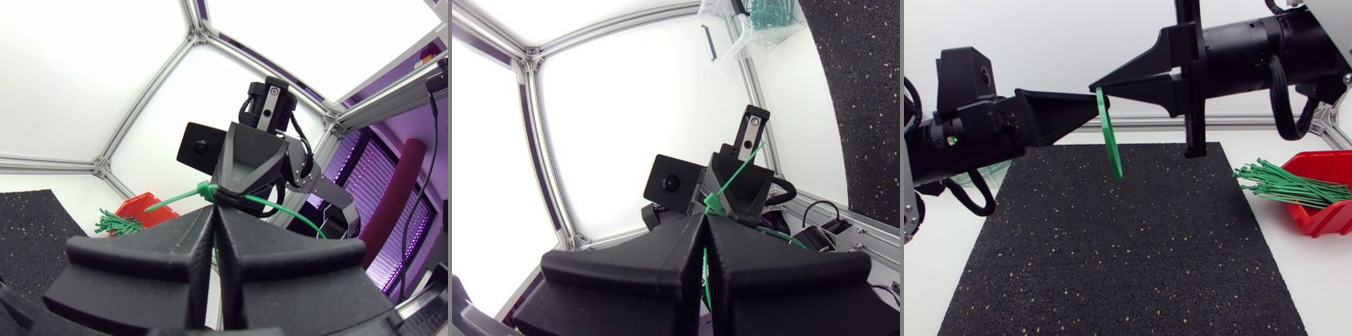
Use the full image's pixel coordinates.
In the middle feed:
(1) I'd like the distance from the camera to point 878,233. Use cm. A rough figure will do.
Solution: 31
(2) Of point 763,154 and point 715,172, which lies nearer to the camera?
Solution: point 715,172
(3) Depth ordering question: point 803,74 in front of point 882,245 relative to the camera? Write 1 for yes and 0 for no.
Solution: 0
(4) Which has the larger distance to the camera, point 746,152 or point 785,18?
Solution: point 785,18
